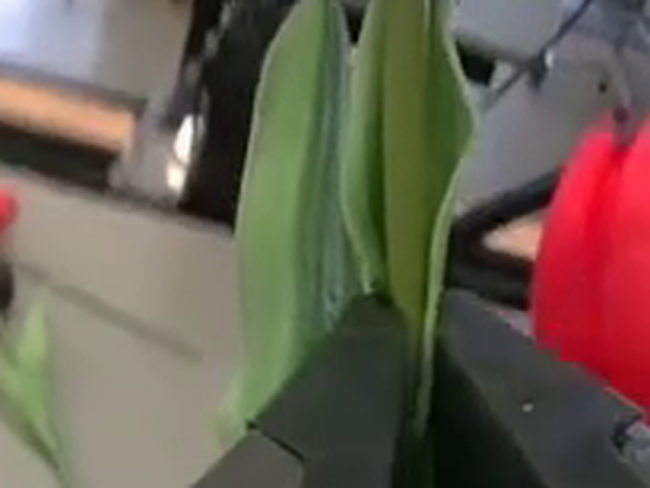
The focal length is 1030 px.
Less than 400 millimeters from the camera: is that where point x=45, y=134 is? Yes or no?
no
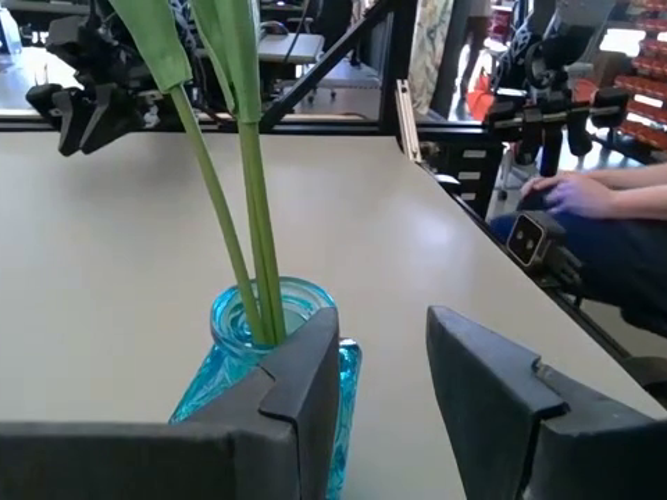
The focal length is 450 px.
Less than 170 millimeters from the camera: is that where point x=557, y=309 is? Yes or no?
no
